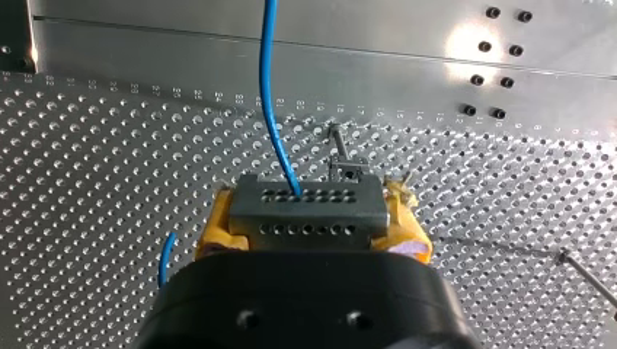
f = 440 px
depth of the perforated metal counter located at <109, 146>
Reply in plain English. Answer: Looks like 46.8 cm.
The perforated metal counter located at <109, 146> from the spot at <494, 96>, distance? Reply in plain English. Answer: I'd say 40.5 cm.
Please tell me the depth of the spot at <379, 67> as seen from the camera. Reply in plain English. Answer: It's roughly 44.1 cm from the lens.
How far away from the viewer does the spot at <173, 205> sit? Reply in plain English. Answer: Around 49.5 cm.
